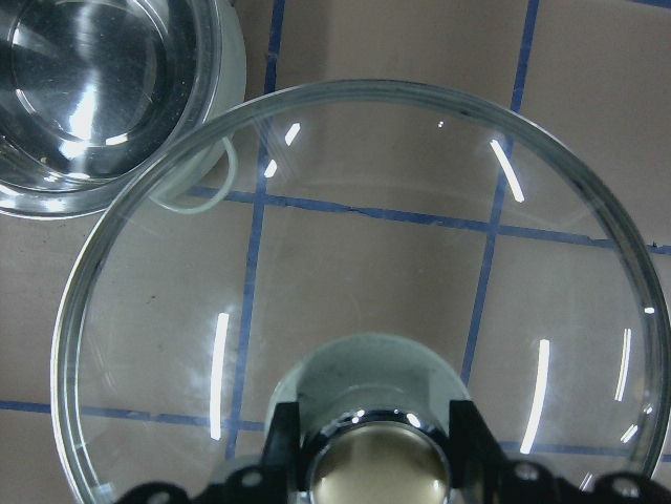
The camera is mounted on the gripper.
Next, the distance between the spot at pixel [401, 358] and the spot at pixel [57, 196]. I need it in centimetres. No need to be exact.
29 centimeters.
Let me know the depth of the spot at pixel [374, 385]. I need it in centimetres. No need to be exact.
15 centimeters.
Quick one: depth of the spot at pixel [590, 159] in centimetres? No need to be exact.
49 centimeters.
Could you estimate how far the spot at pixel [344, 366] is from the camera in centimetres? No need to be exact.
16 centimeters.
Find the depth of the spot at pixel [411, 236]. I need it in centimetres. No need to be exact.
49 centimeters.
